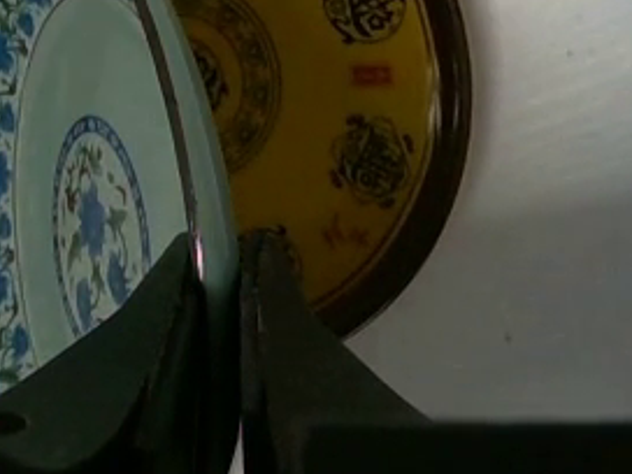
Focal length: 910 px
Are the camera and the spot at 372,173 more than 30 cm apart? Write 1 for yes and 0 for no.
0

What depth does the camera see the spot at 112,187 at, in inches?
About 7.1 in.

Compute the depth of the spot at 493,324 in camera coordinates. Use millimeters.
About 232 mm.

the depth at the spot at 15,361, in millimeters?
About 231 mm.

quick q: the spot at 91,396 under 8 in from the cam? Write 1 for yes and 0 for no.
1

